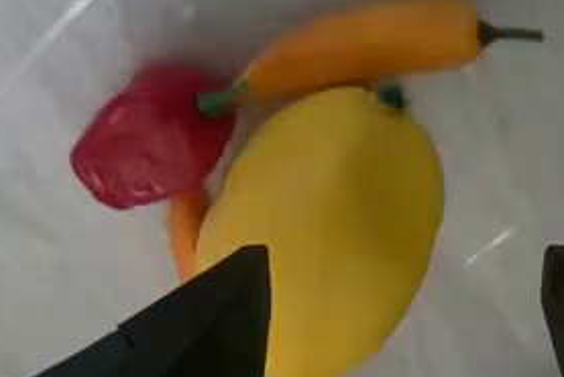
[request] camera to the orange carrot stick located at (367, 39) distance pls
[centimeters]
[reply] 14.2cm from the camera.
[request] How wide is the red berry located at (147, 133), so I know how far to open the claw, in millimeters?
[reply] I'd say 26mm.
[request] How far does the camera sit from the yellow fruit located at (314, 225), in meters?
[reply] Close to 0.126m.
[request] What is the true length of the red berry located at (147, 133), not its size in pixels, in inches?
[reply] 1.5in.
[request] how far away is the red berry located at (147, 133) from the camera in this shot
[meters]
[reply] 0.137m, roughly.
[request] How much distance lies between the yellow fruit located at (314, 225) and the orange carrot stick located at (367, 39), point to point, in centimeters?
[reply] approx 4.3cm
